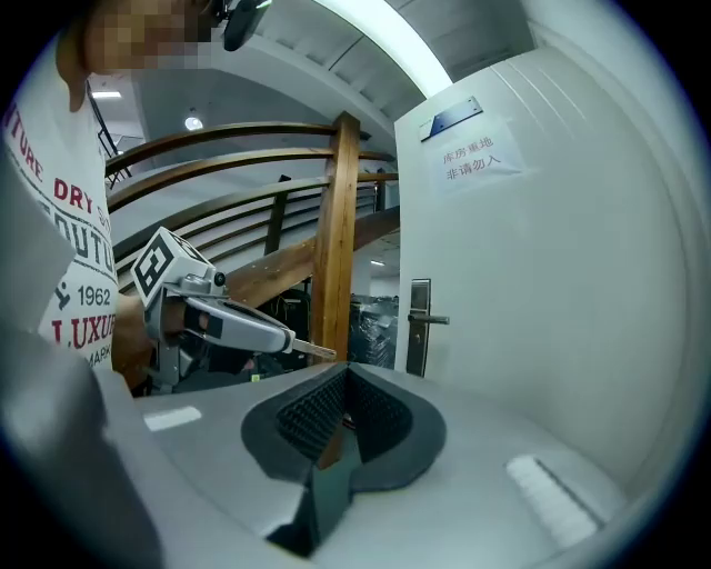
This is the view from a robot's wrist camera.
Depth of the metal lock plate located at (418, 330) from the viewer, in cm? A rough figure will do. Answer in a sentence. Measured from the camera, the metal lock plate located at (418, 330) is 55 cm away.
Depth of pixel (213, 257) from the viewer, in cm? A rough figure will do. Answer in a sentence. Measured from the camera, pixel (213, 257) is 160 cm away.
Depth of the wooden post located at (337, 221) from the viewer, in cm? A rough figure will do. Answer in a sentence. Measured from the camera, the wooden post located at (337, 221) is 86 cm away.
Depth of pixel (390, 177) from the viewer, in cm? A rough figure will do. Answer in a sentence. Measured from the camera, pixel (390, 177) is 136 cm away.
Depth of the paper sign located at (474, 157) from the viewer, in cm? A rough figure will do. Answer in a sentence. Measured from the camera, the paper sign located at (474, 157) is 42 cm away.
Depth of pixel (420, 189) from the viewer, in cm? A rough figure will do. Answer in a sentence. Measured from the camera, pixel (420, 189) is 60 cm away.
